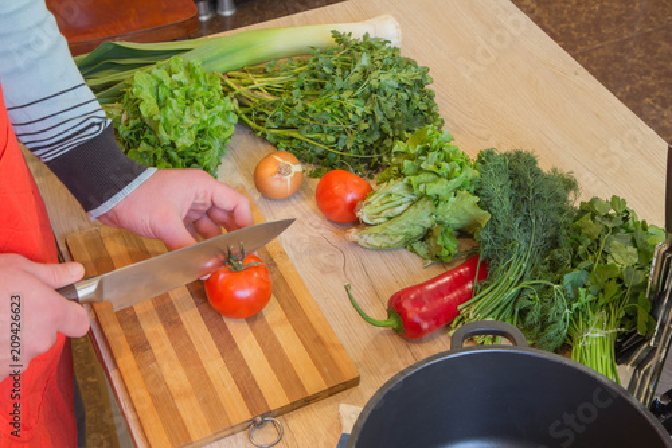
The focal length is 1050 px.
In this image, the depth of the fresh herb bunch @ (336, 104) is roughly 1.219 m.
From where the picture was taken, the kitchen knife @ (171, 268) is about 1.040 m away.
In the depth comparison of the leek @ (218, 50) and the tomato on cutting board @ (239, 287), the closer one is the tomato on cutting board.
